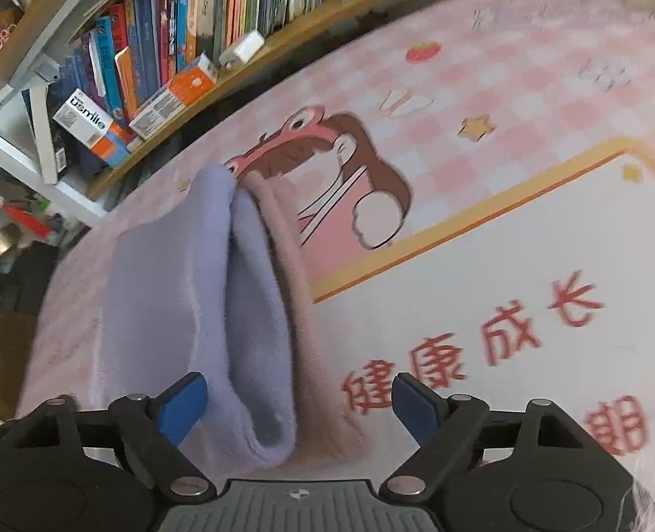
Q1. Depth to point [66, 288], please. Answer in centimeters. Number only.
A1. 49.8

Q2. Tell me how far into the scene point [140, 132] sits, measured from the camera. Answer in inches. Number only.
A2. 18.6

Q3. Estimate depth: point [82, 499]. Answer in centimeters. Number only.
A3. 4.1

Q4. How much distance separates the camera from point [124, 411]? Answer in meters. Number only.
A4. 0.075

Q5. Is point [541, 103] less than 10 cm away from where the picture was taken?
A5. no

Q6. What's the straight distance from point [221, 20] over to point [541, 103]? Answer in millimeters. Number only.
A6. 428

